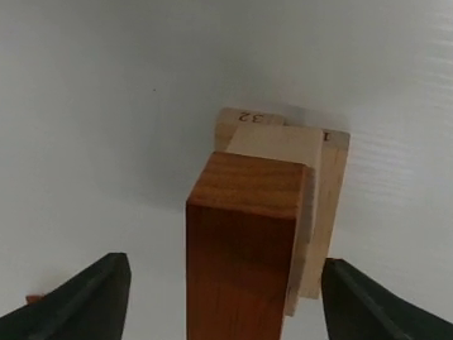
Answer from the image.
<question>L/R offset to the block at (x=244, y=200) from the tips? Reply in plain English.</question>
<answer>The side-to-side move that centers the gripper on the block at (x=244, y=200) is 0.7 cm right.</answer>
